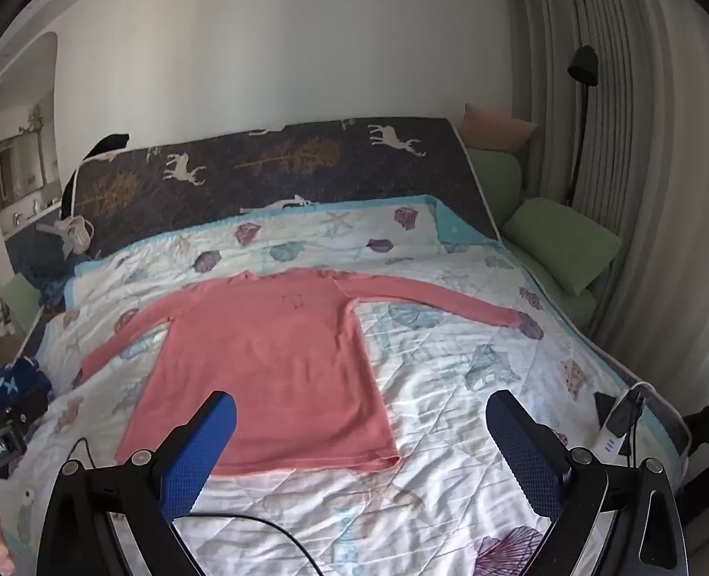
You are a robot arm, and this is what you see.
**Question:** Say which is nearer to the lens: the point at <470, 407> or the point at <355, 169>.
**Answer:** point at <470, 407>

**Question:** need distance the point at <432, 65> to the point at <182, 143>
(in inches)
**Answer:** 51

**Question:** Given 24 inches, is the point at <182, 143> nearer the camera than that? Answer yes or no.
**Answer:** no

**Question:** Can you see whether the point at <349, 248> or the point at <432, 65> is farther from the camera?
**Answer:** point at <432, 65>

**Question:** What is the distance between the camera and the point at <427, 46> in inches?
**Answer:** 45

